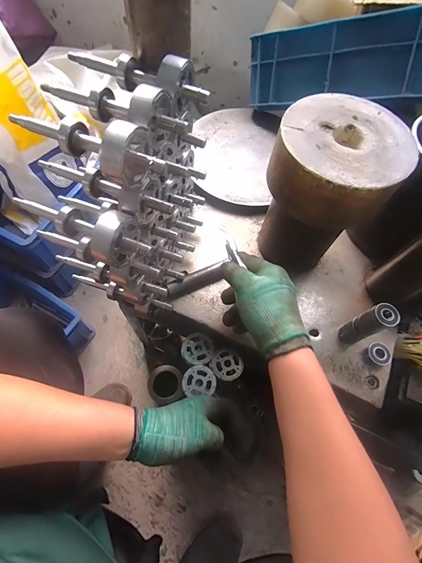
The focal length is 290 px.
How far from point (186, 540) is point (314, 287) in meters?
0.681

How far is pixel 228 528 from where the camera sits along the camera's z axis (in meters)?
0.669

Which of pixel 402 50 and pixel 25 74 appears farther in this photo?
pixel 25 74

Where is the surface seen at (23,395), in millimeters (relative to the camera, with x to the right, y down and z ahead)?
(-207, 126, 312)

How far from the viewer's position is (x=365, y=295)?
47.6 cm

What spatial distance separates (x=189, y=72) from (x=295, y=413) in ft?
1.178

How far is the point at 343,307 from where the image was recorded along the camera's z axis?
465 mm

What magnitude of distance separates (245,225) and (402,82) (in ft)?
1.102

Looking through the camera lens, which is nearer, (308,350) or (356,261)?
(308,350)

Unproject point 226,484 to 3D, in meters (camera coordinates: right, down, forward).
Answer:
(0.040, 0.514, 0.723)

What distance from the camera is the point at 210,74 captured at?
891 mm

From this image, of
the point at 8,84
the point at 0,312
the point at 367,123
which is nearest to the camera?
the point at 367,123

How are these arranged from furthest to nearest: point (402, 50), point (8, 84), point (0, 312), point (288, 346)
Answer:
1. point (8, 84)
2. point (402, 50)
3. point (0, 312)
4. point (288, 346)

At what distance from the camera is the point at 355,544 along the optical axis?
218mm

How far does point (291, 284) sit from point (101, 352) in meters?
0.688

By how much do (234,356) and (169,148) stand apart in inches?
12.62

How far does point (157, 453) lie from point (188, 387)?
117mm

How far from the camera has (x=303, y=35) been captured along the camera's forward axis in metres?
0.505

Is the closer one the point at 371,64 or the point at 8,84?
the point at 371,64

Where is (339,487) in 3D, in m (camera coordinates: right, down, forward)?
(0.106, 0.169, 0.236)

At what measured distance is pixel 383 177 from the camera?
0.291 meters

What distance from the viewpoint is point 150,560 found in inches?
14.52

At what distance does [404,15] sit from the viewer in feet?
1.434
